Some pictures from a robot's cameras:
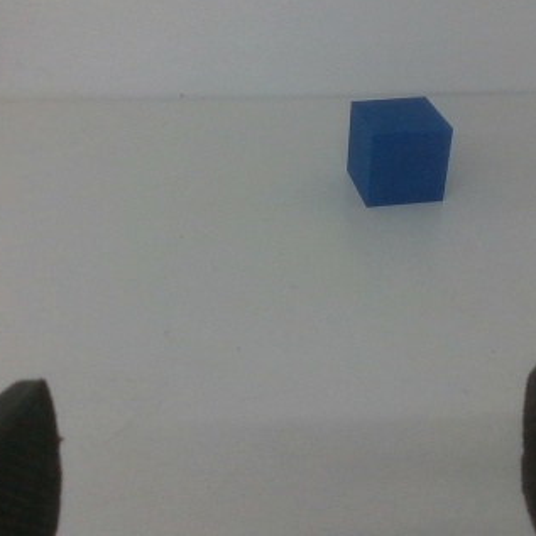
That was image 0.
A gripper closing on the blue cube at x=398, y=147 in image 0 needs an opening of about 64 millimeters.
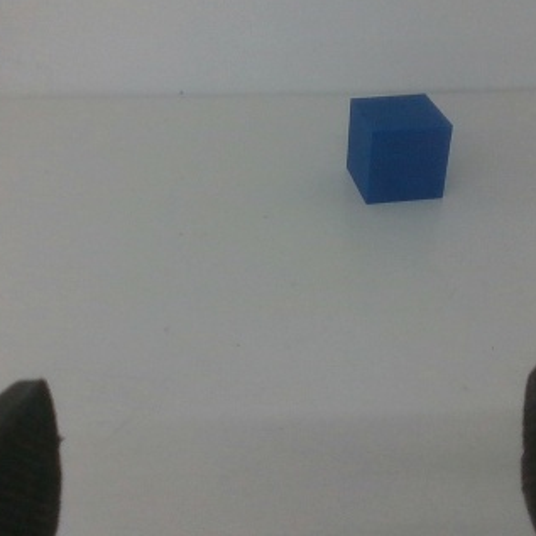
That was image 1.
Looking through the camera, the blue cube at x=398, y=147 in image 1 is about 462 millimeters away.
